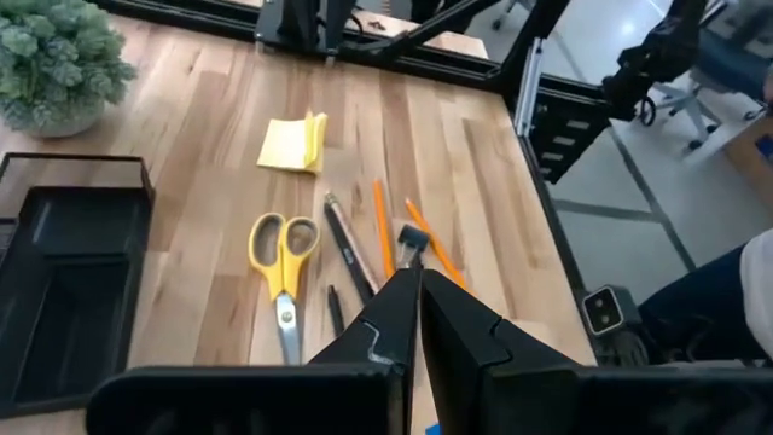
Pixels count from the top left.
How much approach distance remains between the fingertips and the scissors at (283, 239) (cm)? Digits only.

27.4

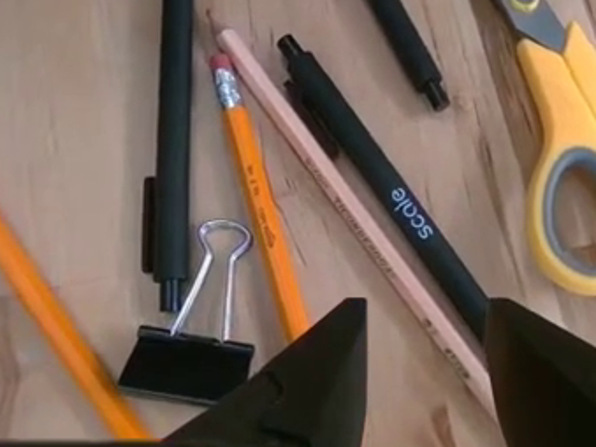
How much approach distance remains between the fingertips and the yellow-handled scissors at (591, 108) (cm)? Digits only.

9.4

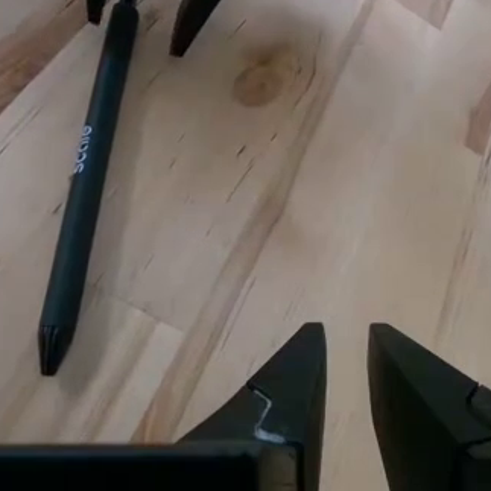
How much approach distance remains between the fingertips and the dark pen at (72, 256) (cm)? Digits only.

4.6

